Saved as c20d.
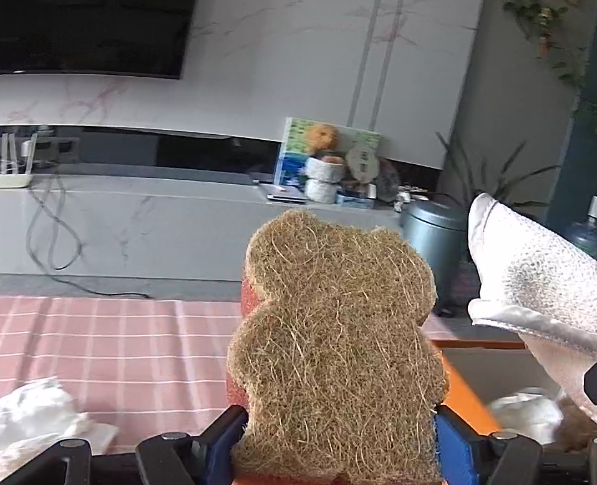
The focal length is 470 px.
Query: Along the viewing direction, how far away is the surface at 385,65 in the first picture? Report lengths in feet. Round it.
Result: 6
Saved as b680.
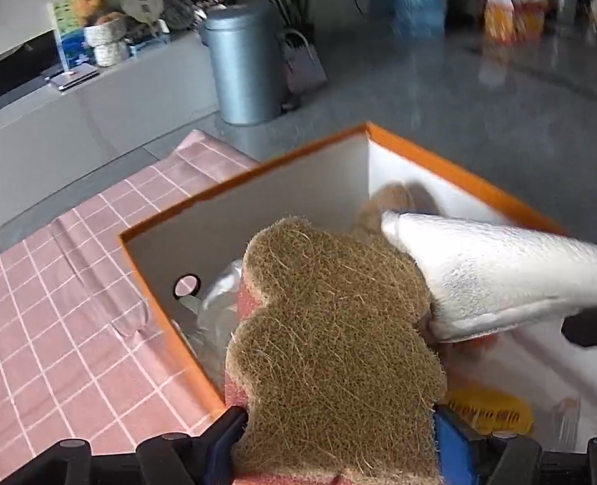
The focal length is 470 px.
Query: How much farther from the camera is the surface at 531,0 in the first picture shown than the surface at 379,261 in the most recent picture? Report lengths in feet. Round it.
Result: 5
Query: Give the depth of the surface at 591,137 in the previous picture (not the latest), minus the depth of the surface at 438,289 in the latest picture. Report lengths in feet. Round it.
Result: 6
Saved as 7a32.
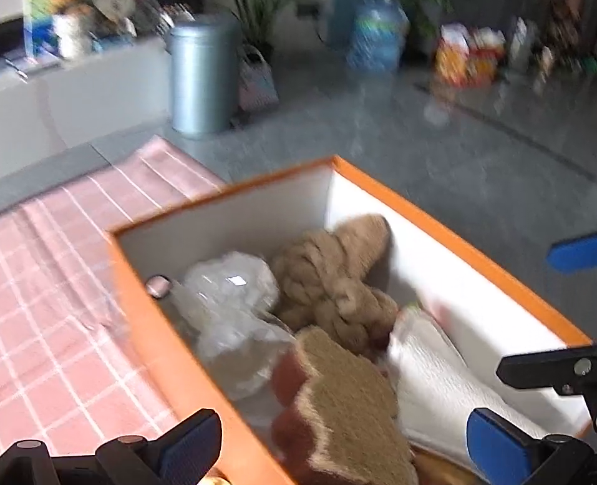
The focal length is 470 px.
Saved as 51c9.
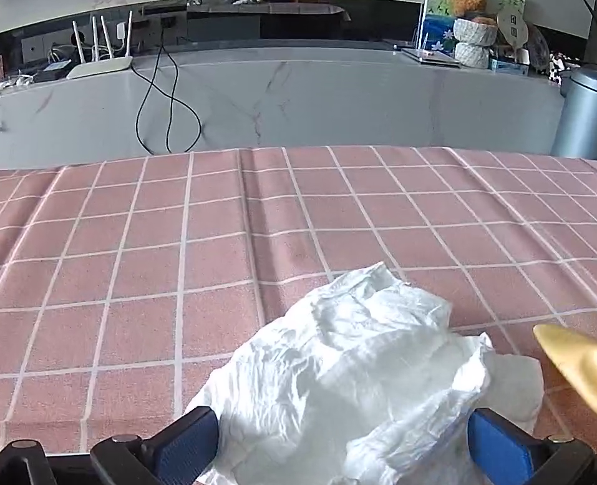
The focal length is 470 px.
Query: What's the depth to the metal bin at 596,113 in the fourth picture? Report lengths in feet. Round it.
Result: 4
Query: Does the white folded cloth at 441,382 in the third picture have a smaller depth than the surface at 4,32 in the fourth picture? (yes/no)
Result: yes
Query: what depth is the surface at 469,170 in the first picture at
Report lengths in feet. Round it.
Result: 7
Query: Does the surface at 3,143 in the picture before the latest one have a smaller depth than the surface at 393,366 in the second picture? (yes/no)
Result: no
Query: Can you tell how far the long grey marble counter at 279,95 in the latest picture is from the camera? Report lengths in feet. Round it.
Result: 4
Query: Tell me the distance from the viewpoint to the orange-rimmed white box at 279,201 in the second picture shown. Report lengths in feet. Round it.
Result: 1
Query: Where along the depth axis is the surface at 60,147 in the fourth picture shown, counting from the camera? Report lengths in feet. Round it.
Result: 4
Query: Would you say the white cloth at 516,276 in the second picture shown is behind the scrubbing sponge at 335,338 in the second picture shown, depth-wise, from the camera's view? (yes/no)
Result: yes
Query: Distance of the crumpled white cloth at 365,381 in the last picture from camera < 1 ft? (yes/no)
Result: yes
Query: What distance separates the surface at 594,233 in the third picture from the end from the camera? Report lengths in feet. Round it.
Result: 3
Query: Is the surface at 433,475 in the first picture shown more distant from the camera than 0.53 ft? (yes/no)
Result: no
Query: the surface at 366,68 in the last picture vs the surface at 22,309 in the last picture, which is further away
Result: surface at 366,68 in the last picture
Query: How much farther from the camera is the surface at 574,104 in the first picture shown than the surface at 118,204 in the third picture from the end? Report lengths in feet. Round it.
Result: 5
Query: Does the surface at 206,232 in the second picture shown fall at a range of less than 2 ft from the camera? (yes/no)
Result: yes
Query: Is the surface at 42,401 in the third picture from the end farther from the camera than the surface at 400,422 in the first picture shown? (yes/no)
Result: yes
